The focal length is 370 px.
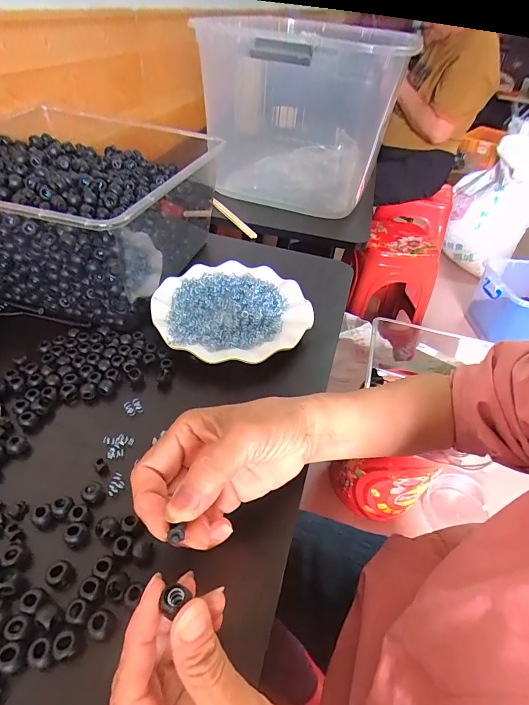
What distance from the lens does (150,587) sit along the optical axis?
0.179 metres

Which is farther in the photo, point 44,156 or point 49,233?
point 44,156

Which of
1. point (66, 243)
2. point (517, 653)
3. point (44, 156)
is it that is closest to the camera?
point (517, 653)

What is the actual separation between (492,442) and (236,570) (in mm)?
348

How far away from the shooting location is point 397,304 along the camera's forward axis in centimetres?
168.8

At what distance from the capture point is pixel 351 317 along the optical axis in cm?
122.1

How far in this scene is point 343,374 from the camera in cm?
117.7

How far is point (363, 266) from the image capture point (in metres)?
1.259

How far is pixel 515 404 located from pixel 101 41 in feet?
3.508

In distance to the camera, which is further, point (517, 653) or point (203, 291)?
point (203, 291)

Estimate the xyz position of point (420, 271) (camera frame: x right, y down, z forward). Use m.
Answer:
(0.525, -0.272, 1.260)

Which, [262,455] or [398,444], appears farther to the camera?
[398,444]

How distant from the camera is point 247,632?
1.478 ft

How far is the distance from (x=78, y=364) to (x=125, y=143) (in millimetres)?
402

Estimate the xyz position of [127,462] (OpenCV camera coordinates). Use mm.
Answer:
(-119, 95, 324)

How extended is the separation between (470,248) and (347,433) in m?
2.152

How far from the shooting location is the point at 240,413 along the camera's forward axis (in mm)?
238

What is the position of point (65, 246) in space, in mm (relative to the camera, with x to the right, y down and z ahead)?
(-193, -102, 362)

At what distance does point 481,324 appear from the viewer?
1668 mm

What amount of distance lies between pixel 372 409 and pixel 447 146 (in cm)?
155.8

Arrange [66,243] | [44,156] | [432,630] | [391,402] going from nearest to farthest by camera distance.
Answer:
[432,630] → [391,402] → [66,243] → [44,156]

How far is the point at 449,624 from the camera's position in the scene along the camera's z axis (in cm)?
23.4

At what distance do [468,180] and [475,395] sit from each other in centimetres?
209.1
